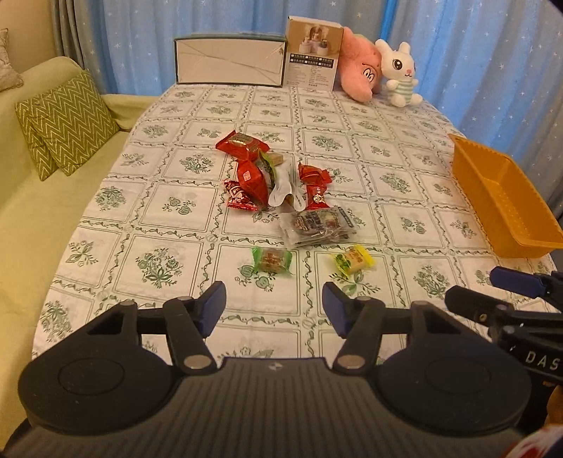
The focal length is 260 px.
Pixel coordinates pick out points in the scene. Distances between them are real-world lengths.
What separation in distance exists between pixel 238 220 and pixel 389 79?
57.3 cm

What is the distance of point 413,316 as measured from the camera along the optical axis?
80mm

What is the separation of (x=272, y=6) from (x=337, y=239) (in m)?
0.90

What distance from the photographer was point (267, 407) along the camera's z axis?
46 mm

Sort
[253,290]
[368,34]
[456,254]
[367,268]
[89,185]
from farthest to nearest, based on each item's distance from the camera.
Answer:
1. [89,185]
2. [368,34]
3. [456,254]
4. [367,268]
5. [253,290]

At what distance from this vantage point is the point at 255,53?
0.53 metres

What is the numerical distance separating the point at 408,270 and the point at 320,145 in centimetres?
25.0

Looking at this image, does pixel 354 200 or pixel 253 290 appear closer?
pixel 253 290

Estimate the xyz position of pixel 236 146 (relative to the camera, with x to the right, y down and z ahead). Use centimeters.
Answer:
(-5.4, -10.8, 36.0)

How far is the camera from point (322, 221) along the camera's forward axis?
27.9 centimetres

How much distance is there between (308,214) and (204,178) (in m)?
0.15

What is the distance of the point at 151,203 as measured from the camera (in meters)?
0.30

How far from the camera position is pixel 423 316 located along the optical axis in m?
0.08

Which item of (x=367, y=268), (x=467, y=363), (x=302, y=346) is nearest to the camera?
(x=467, y=363)

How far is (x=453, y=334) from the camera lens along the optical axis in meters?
0.07

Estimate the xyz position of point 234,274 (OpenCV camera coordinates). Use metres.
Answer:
(-0.039, 0.050, 0.252)

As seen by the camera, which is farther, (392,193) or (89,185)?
(89,185)

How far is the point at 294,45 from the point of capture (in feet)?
1.73

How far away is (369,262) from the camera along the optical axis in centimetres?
26.4

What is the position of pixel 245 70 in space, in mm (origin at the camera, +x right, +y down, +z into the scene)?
(-70, -368, 558)

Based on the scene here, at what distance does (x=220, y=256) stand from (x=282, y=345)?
4.29 inches

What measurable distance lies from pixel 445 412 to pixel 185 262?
0.825ft
